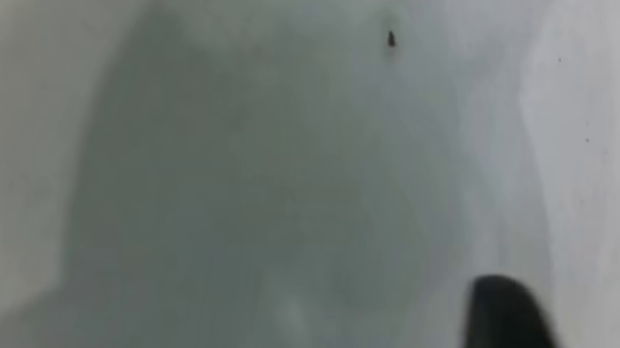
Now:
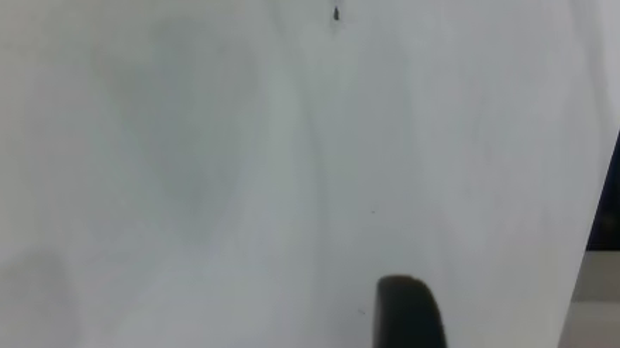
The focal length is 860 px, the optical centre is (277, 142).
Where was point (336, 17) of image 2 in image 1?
[391, 43]
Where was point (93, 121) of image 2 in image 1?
[69, 249]
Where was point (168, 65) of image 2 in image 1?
[166, 155]
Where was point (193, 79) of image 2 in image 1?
[203, 163]
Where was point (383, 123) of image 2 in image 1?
[463, 151]
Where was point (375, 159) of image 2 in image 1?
[455, 197]
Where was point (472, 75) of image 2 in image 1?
[576, 66]
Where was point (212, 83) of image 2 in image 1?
[228, 162]
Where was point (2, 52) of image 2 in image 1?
out of view
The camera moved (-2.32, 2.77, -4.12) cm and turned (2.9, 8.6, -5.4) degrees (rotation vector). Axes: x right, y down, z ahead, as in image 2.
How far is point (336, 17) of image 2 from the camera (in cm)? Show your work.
Match in image 1: (391, 43)
Lens distortion: small
With the camera's turn undone = (391, 43) rotated by (-2.9, -8.6, 5.4) degrees = (268, 93)
Disparity in y = 93 − 17 = 76 px
Pixels from centre = 93 − 142 = -49 px
Depth = (focal length × move down − pixels from centre × move ahead) ÷ disparity = (860 × 2.77 − (-49) × (-4.12)) ÷ 76 = (2382.2 − 201.88) ÷ 76 = 2180.32 ÷ 76 = 28.7 cm
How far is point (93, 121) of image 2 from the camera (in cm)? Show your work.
Match in image 1: (69, 249)
Lens distortion: small
With the camera's turn undone = (69, 249) rotated by (-2.9, -8.6, 5.4) degrees = (-88, 273)
Disparity in x = -88 − 93 = -181 px
Pixels from centre = -88 − 277 = -365 px
Depth = (focal length × move right − pixels from centre × move ahead) ÷ disparity = (860 × (-2.32) − (-365) × (-4.12)) ÷ (-181) = (-1995.2 − 1503.8) ÷ (-181) = -3499 ÷ (-181) = 19.3 cm
